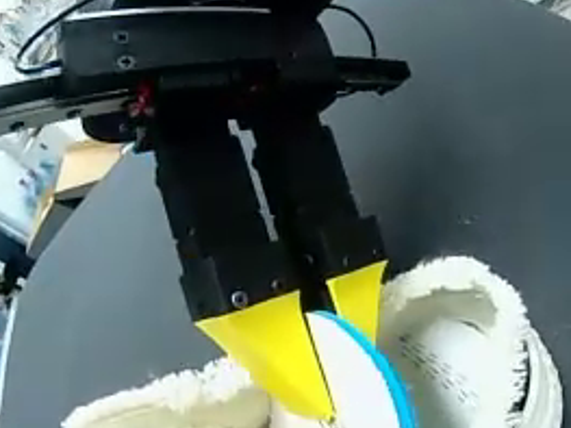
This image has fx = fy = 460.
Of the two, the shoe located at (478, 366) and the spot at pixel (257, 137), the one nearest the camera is the shoe located at (478, 366).
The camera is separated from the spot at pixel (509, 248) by 0.166 m.
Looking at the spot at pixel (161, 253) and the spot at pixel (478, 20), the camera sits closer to the spot at pixel (478, 20).
